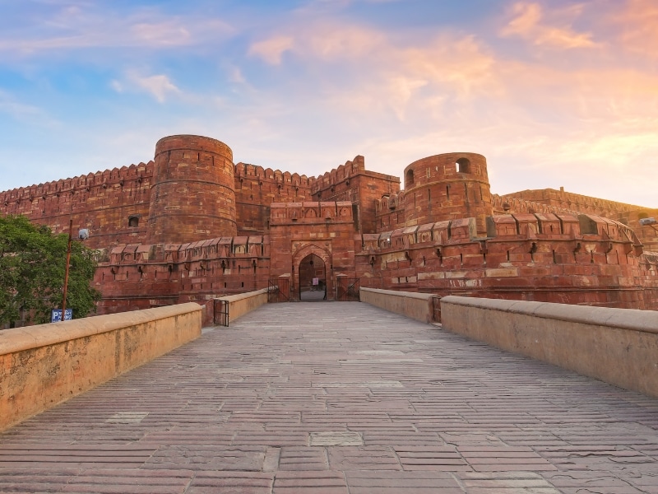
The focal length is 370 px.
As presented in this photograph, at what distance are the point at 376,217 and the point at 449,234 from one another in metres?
12.8

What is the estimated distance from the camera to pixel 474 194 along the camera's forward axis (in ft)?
65.4

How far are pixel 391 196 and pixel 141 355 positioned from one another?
77.8 ft

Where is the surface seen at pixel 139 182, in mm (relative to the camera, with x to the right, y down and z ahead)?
(-15339, -5224, 29641)

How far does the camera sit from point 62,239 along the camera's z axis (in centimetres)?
1847

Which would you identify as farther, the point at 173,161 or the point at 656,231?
the point at 656,231

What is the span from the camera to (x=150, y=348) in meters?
4.53

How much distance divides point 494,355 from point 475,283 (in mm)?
10185

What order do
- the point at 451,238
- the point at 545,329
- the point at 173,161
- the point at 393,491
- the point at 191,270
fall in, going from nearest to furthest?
1. the point at 393,491
2. the point at 545,329
3. the point at 451,238
4. the point at 191,270
5. the point at 173,161

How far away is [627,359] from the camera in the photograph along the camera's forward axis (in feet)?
9.75

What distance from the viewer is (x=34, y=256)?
17.2 metres

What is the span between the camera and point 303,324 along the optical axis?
25.8 ft

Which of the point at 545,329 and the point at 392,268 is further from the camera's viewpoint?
the point at 392,268

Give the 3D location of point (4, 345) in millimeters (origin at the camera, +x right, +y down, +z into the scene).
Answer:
(-2138, 648, 2414)

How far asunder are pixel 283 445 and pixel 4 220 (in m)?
22.7

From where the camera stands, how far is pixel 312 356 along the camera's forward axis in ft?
15.1

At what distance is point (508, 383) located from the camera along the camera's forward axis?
10.9 feet

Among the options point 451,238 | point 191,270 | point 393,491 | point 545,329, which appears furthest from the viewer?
point 191,270

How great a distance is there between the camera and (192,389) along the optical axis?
10.8 ft

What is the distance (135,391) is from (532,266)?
14.0 m

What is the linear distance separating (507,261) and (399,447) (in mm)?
13422

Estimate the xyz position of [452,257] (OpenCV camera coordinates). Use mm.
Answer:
(4918, 408, 14555)
